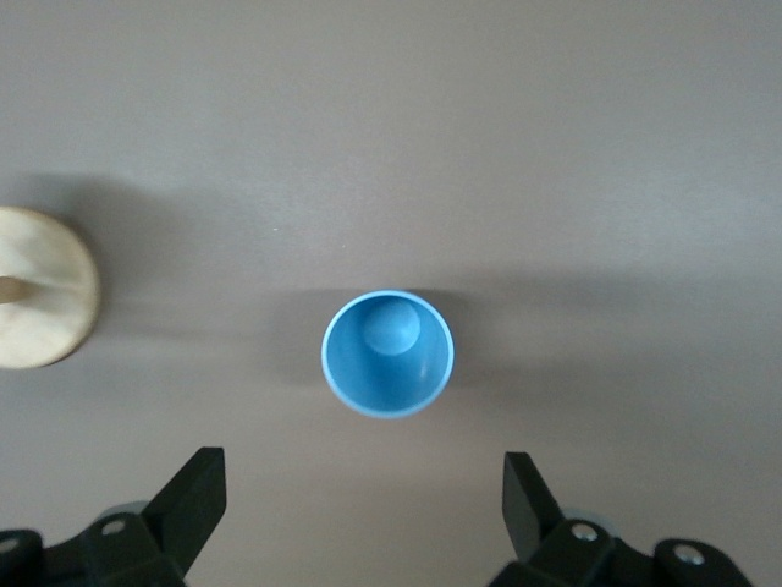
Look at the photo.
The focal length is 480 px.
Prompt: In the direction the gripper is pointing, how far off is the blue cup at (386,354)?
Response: 8.8 inches

